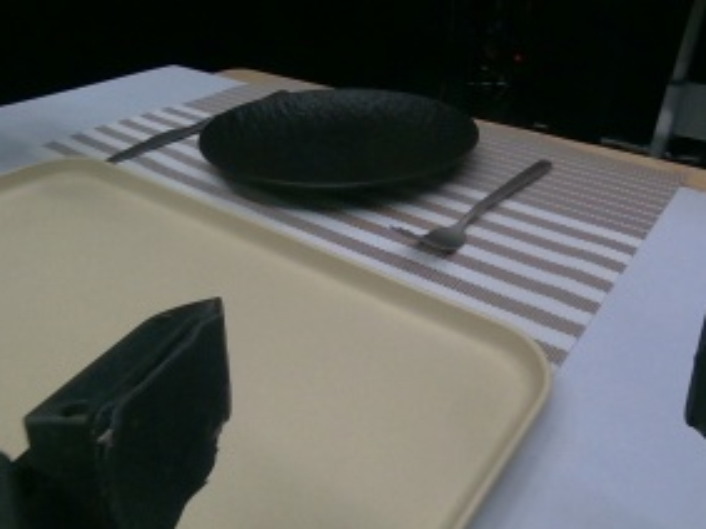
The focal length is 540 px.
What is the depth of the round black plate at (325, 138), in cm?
39.3
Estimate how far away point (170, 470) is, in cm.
7.2
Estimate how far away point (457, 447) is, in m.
0.200
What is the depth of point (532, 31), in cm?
180.2
